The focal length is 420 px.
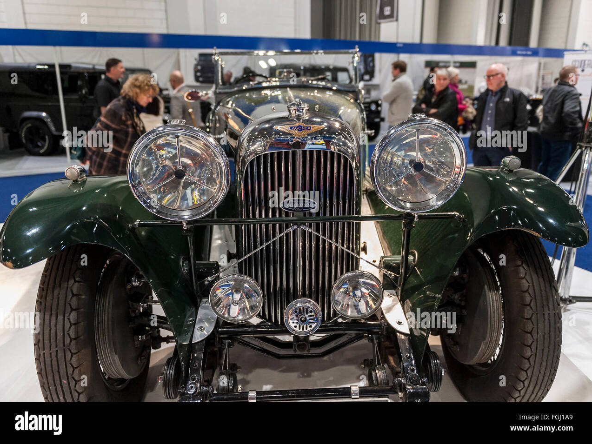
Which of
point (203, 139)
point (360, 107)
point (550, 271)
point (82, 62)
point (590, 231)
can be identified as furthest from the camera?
point (82, 62)

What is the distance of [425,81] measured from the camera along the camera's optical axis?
252 inches

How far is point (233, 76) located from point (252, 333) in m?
5.88

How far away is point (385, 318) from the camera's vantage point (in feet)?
5.98

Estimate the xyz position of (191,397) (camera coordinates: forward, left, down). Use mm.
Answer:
(1575, 387, 652)

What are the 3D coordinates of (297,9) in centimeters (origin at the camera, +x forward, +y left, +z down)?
(758, -3, -379)

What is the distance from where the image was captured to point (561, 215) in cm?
170

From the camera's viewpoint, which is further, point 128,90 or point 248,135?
point 128,90

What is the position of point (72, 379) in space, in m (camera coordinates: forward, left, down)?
(1.67, 0.88, 0.62)

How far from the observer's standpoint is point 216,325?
71.4 inches

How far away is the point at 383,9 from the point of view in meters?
7.72

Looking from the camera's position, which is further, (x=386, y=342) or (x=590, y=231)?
(x=590, y=231)

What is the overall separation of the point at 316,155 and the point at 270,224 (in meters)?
0.36

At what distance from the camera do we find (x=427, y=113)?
200 inches

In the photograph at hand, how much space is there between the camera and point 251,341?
6.26ft

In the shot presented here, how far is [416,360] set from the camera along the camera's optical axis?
5.79 ft

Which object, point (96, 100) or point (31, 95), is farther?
point (31, 95)

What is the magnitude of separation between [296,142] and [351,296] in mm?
655

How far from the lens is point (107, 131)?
370 centimetres

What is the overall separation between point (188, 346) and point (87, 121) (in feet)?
18.9

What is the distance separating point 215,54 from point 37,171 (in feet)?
12.6

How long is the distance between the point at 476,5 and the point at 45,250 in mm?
9969

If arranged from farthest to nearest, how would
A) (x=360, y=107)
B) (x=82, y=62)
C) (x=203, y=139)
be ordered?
(x=82, y=62) > (x=360, y=107) > (x=203, y=139)
